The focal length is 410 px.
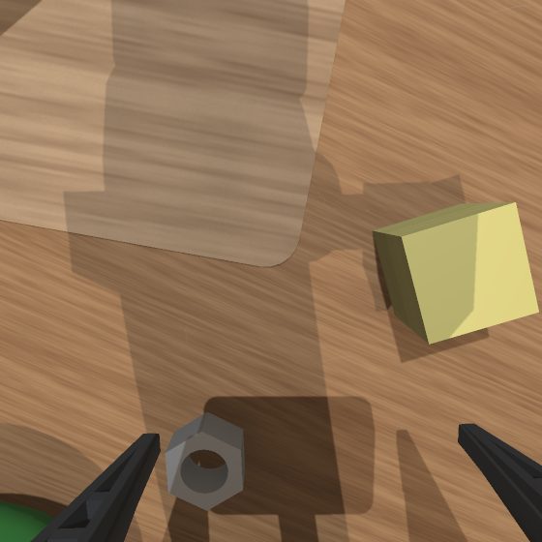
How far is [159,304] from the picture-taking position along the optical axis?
0.596 feet

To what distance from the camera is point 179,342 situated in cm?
18.4

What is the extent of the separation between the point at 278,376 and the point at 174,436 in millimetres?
54

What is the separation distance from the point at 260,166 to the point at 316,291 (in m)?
0.059

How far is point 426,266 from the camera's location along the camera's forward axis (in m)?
0.140

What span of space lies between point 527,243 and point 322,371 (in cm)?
10.5

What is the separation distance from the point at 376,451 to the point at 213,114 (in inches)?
6.59

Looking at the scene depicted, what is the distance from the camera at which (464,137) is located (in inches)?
6.76

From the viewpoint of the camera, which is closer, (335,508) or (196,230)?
(196,230)

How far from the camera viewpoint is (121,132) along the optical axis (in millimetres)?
170

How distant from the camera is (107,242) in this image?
17.7 cm

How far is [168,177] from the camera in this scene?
172 mm

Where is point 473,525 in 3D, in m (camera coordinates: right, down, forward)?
(0.098, 0.123, 0.199)

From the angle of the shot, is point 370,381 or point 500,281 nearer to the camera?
point 500,281

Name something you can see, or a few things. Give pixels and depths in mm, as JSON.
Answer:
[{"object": "nut", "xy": [197, 477], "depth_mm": 185}, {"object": "cube", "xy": [457, 269], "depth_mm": 140}]

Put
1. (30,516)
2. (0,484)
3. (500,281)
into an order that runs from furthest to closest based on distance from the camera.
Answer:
(0,484), (30,516), (500,281)

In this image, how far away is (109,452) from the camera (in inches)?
7.55

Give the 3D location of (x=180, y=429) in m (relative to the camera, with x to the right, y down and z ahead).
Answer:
(-0.041, 0.073, 0.189)
